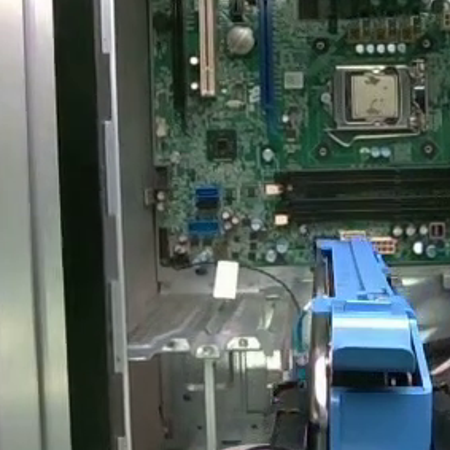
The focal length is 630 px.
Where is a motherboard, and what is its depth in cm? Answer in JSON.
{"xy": [326, 100], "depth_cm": 44.4}
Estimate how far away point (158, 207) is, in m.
0.438
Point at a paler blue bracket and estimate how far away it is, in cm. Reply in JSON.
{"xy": [379, 399], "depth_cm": 12.8}
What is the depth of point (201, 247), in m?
0.450
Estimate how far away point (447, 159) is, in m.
0.449
